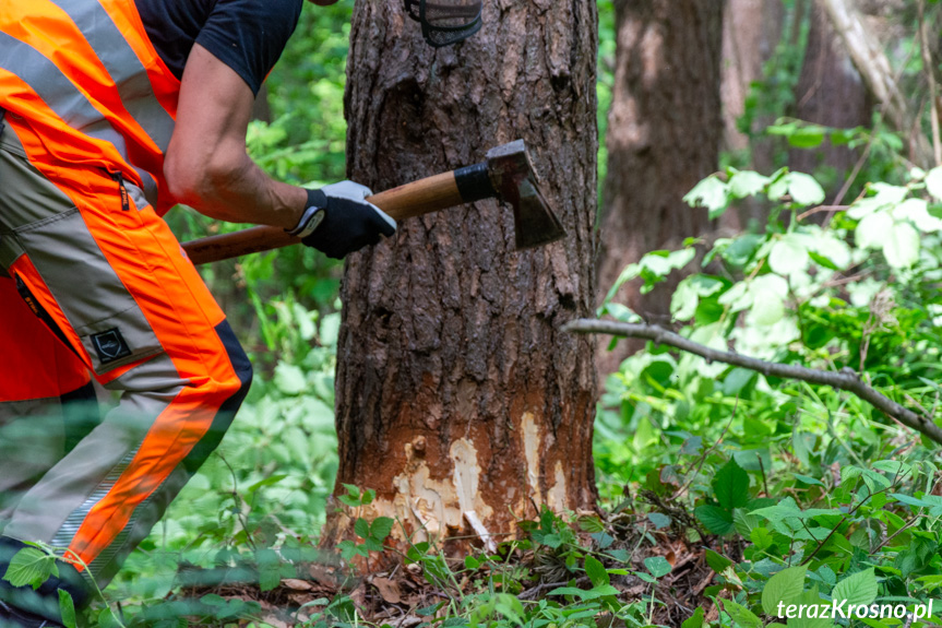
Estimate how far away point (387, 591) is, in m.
6.000
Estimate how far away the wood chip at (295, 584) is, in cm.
601.5
